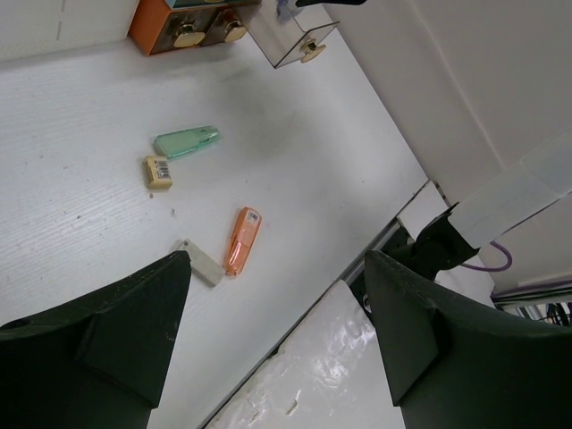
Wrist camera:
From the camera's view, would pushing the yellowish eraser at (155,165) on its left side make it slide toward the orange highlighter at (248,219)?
yes
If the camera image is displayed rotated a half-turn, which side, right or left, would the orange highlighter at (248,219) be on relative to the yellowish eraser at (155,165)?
left
